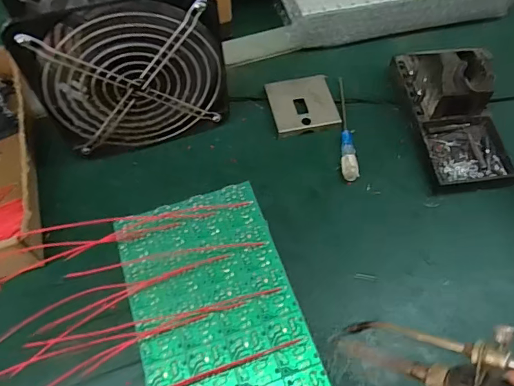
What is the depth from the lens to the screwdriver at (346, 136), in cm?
43.0
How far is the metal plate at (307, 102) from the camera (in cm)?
44.1
